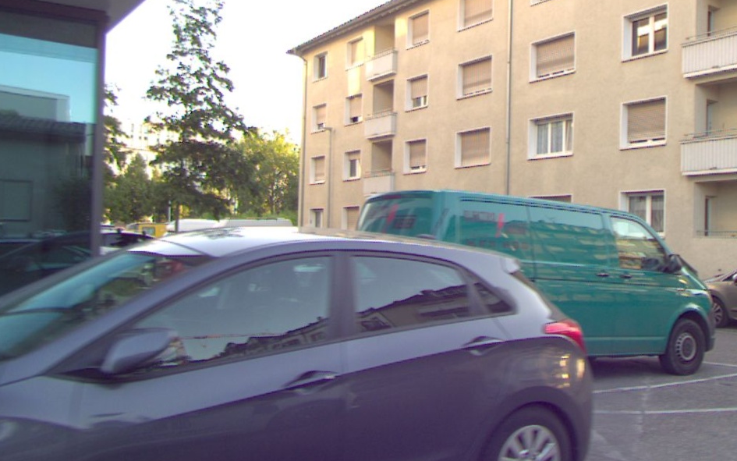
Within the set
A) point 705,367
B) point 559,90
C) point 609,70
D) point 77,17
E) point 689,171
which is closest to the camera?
point 77,17

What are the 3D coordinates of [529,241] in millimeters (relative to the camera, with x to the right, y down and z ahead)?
(1704, 110, 7982)

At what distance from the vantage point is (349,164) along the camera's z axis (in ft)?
136

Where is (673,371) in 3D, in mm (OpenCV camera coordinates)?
(3697, 1642, 9089)

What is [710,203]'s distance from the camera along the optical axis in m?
22.7

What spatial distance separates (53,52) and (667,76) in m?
19.9

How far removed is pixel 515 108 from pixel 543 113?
5.11 feet

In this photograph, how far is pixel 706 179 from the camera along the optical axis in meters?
21.4

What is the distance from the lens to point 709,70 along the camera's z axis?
21.2 metres

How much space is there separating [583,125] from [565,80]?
1.88 m

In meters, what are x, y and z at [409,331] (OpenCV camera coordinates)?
(0.20, 0.47, 3.73)

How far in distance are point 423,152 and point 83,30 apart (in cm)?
2655

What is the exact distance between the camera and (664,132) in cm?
2271

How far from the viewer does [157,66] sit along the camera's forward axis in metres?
22.4

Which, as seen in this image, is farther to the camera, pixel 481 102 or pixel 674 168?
pixel 481 102

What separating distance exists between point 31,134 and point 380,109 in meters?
20.4

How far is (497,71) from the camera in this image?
29.5 meters

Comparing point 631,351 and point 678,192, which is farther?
point 678,192

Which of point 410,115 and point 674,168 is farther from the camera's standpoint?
point 410,115

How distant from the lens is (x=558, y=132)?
27.1 m

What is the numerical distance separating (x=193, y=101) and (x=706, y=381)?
17.1 metres

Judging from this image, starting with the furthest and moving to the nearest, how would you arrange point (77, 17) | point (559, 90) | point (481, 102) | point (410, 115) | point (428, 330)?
point (410, 115) → point (481, 102) → point (559, 90) → point (77, 17) → point (428, 330)

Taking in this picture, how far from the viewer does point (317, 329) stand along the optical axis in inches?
139
